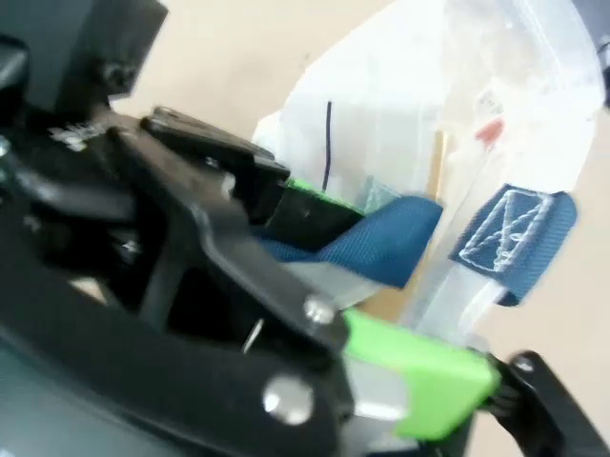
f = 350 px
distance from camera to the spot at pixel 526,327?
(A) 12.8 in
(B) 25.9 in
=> (A) 12.8 in
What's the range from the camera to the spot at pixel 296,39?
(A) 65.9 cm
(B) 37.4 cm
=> (B) 37.4 cm
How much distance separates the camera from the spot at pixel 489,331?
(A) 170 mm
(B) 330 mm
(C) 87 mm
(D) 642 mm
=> (B) 330 mm
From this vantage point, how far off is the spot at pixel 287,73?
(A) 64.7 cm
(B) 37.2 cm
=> (B) 37.2 cm
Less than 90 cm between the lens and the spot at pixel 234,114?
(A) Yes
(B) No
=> (A) Yes
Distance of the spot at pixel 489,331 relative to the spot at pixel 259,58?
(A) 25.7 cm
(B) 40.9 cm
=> (B) 40.9 cm
